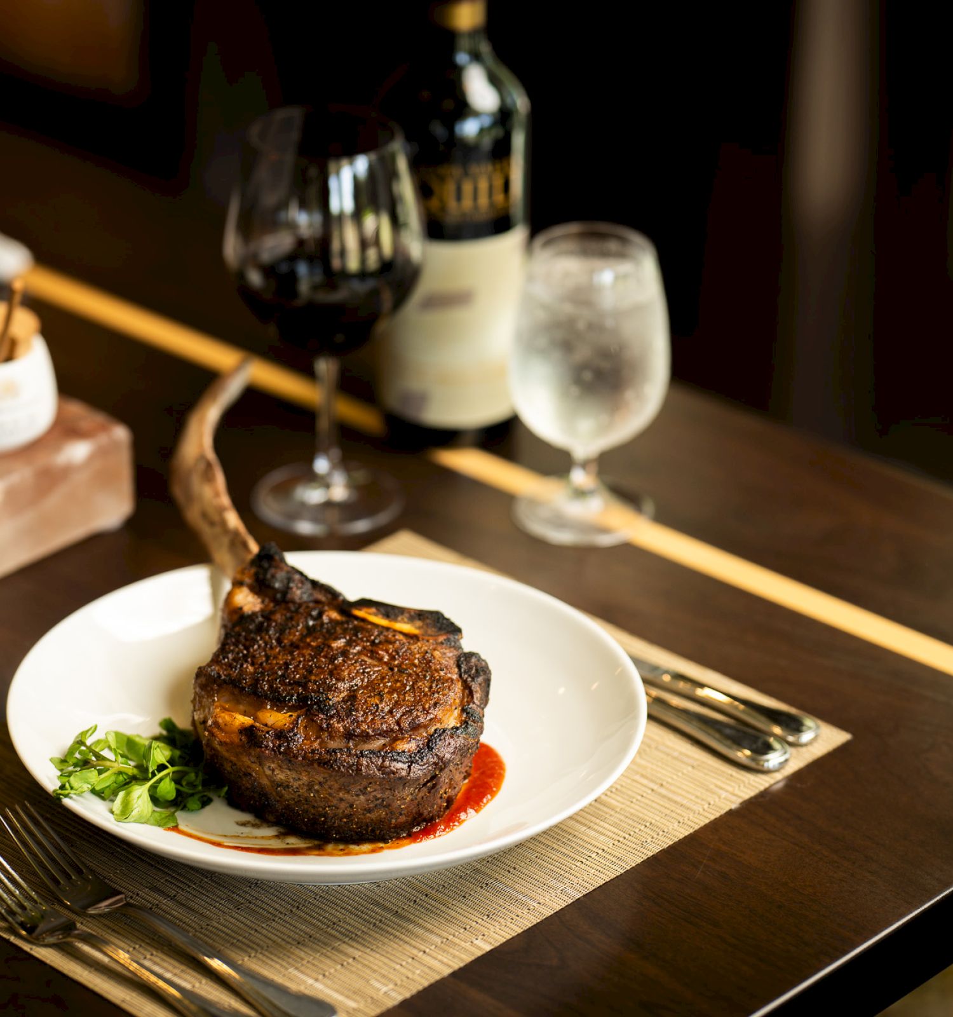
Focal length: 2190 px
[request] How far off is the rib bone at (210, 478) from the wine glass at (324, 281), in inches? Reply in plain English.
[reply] The vector from the wine glass at (324, 281) to the rib bone at (210, 478) has a length of 5.5 in.
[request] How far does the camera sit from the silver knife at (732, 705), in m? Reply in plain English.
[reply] Measured from the camera, the silver knife at (732, 705) is 1.001 m away.
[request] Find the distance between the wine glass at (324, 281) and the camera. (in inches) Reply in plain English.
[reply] The distance between the lens and the wine glass at (324, 281) is 45.1 in.
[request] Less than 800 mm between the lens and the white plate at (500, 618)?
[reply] No.
